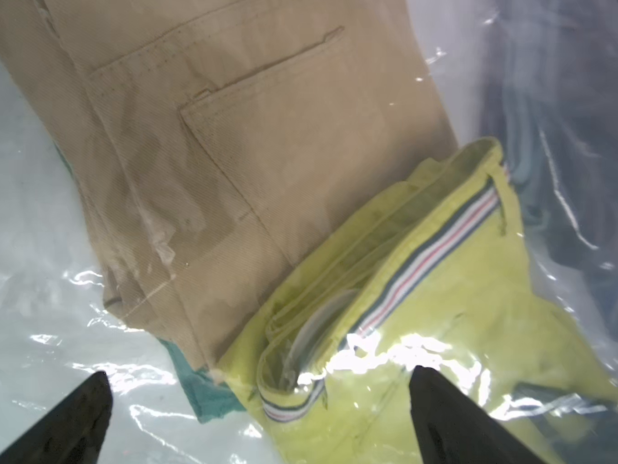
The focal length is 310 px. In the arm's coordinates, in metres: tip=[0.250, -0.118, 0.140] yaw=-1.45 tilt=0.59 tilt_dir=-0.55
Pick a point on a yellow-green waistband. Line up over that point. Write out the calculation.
Yellow-green waistband: pixel (427, 262)
Where the gripper would land: (209, 303)
Error right in the image ~ 0.116 m
Error up in the image ~ 0.021 m
Image right, in the arm's axes = (cos(yaw), sin(yaw)) = (cos(-1.45), sin(-1.45)) = (0.121, -0.993)
Image up, in the arm's axes = (-sin(yaw), cos(yaw)) = (0.993, 0.121)
Move = error right * image right + error up * image up = 0.116 * (0.121, -0.993) + 0.021 * (0.993, 0.121) = (0.035, -0.113) m
New position = tip + move = (0.250, -0.118) + (0.035, -0.113) = (0.285, -0.231) m
Distance to move = sqrt(0.035**2 + (-0.113)**2) = 0.118 m
Lined up before the move (within 0.02 m)? 0.118 >= 0.02, so no
